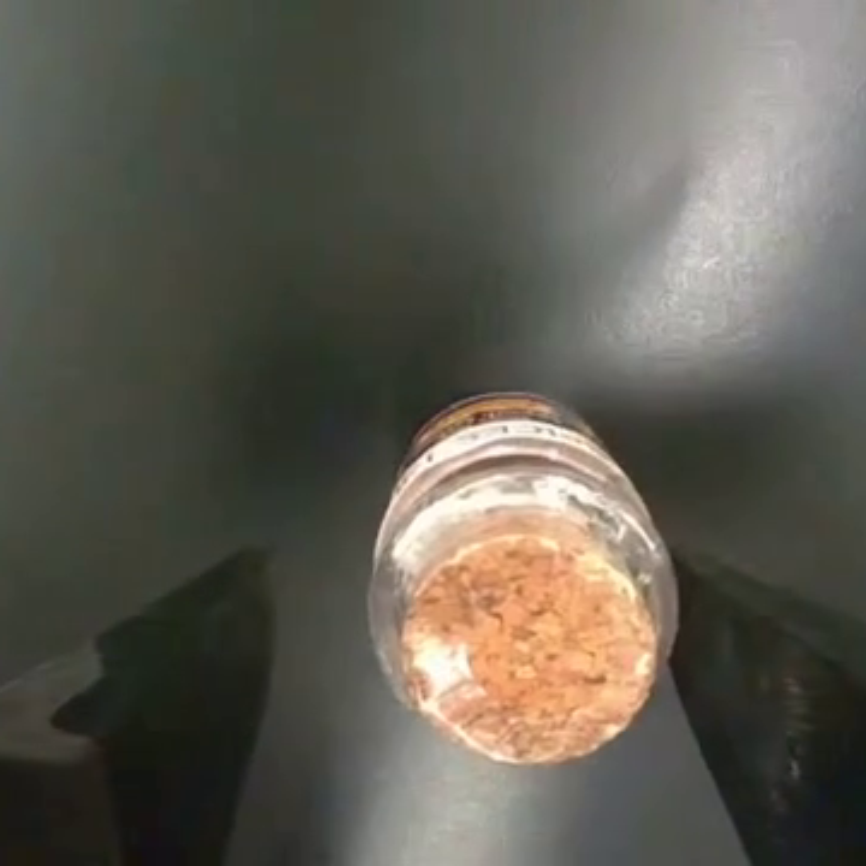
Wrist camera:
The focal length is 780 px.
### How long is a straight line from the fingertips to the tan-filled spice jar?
Measured at the fingertips, my distance to the tan-filled spice jar is 2.2 cm.

